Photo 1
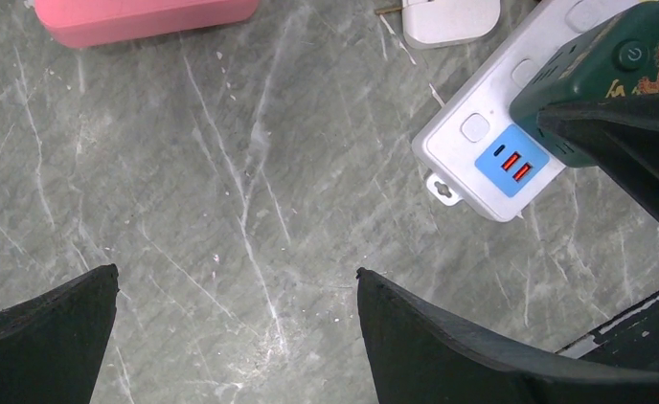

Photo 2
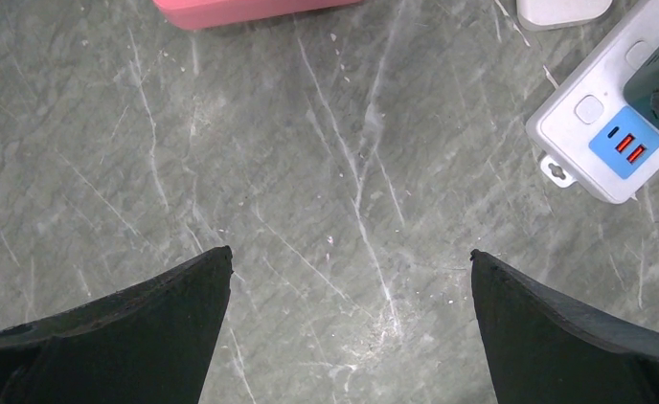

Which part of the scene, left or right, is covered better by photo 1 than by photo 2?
Right

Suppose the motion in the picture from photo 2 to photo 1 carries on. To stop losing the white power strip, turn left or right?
Left

